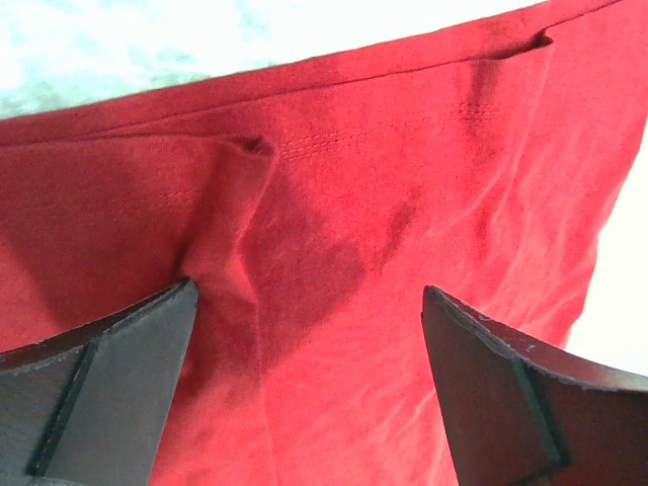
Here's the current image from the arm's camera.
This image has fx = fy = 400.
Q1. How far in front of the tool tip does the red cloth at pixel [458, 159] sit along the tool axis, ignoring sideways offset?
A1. Roughly 2.4 inches ahead of the tips.

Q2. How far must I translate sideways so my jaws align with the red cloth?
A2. Maybe 2.6 inches to the right.

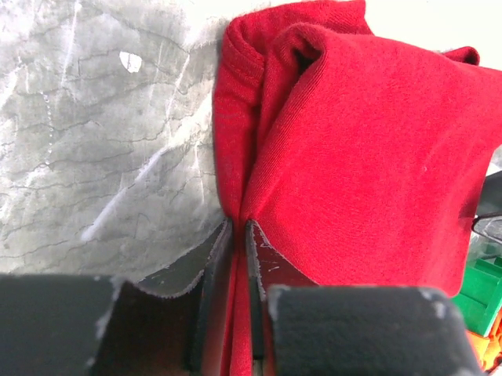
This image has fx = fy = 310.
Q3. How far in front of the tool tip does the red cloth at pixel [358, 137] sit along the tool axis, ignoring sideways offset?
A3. Roughly 1.7 inches ahead of the tips.

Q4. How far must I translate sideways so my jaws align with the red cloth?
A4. Maybe 2.4 inches to the right.

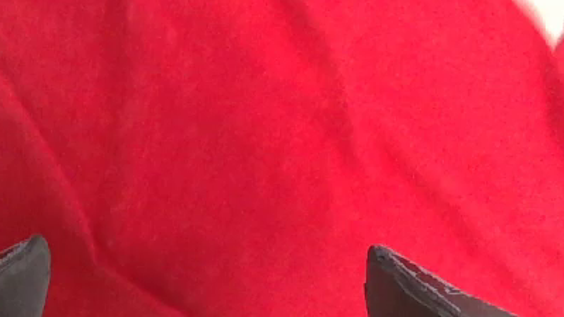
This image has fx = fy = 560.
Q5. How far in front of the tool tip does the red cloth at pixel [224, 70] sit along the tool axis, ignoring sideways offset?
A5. Roughly 4.7 inches ahead of the tips.

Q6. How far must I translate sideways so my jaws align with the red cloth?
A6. Maybe 0.1 inches to the right.

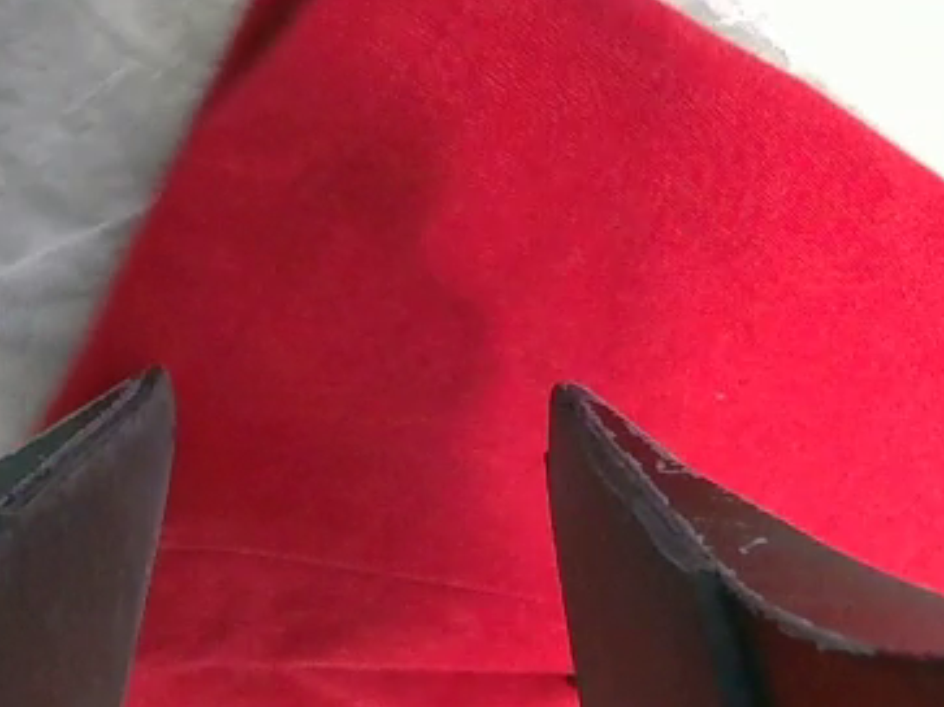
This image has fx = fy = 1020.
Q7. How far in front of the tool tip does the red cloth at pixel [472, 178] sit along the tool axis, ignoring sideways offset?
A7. Roughly 1.3 inches ahead of the tips.

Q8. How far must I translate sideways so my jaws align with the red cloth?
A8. Maybe 0.7 inches to the right.

